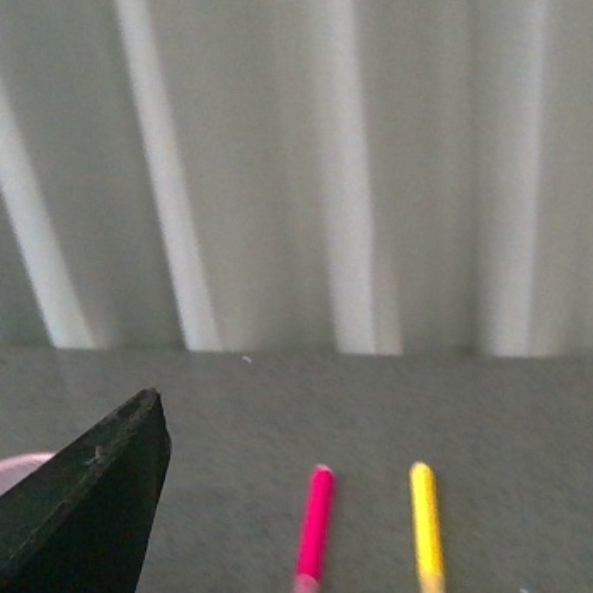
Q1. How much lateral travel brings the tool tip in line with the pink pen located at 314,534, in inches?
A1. 2.0 inches left.

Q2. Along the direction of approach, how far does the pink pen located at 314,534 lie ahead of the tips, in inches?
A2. Approx. 9.0 inches.

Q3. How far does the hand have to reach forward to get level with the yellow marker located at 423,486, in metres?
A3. Approx. 0.269 metres.

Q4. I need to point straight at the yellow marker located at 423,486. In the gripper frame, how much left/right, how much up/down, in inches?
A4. 1.0 inches right, then 12.6 inches down.

